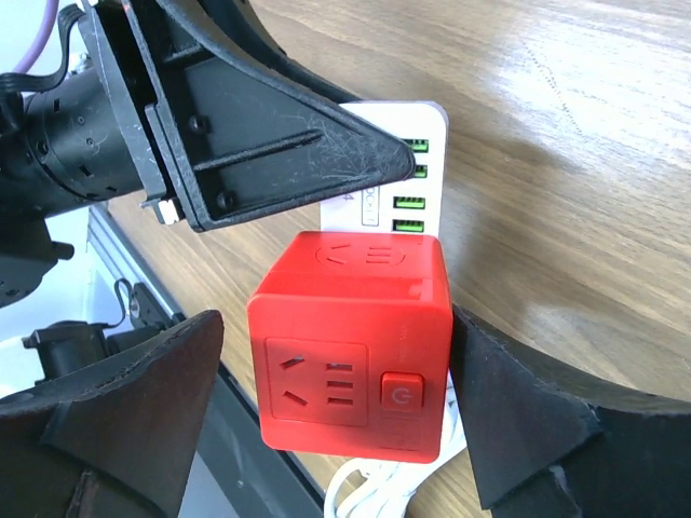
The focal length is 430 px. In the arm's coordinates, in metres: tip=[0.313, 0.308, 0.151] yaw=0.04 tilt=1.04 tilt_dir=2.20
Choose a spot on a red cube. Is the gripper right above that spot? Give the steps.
Red cube: at (351, 345)
Where the gripper would land: (332, 317)
Error right in the image ~ 0.025 m
Error up in the image ~ -0.002 m
Image right, in the arm's axes = (cos(yaw), sin(yaw)) = (cos(0.04), sin(0.04)) = (0.999, 0.040)
Image up, in the arm's axes = (-sin(yaw), cos(yaw)) = (-0.040, 0.999)
Move = error right * image right + error up * image up = 0.025 * (0.999, 0.040) + (-0.002) * (-0.040, 0.999) = (0.025, -0.001) m
Target = tip + move = (0.313, 0.308) + (0.025, -0.001) = (0.338, 0.307) m
Length of the move = sqrt(0.025**2 + (-0.001)**2) = 0.025 m
Lined up (within 0.02 m)? 0.025 >= 0.02, so no
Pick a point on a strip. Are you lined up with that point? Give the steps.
Strip: at (371, 121)
Where the gripper would land: (332, 317)
Error right in the image ~ 0.001 m
Error up in the image ~ 0.071 m
Image right, in the arm's axes = (cos(yaw), sin(yaw)) = (cos(0.04), sin(0.04)) = (0.999, 0.040)
Image up, in the arm's axes = (-sin(yaw), cos(yaw)) = (-0.040, 0.999)
Move = error right * image right + error up * image up = 0.001 * (0.999, 0.040) + 0.071 * (-0.040, 0.999) = (-0.002, 0.071) m
Target = tip + move = (0.313, 0.308) + (-0.002, 0.071) = (0.311, 0.379) m
Length of the move = sqrt((-0.002)**2 + 0.071**2) = 0.071 m
Lined up (within 0.02 m)? 0.071 >= 0.02, so no
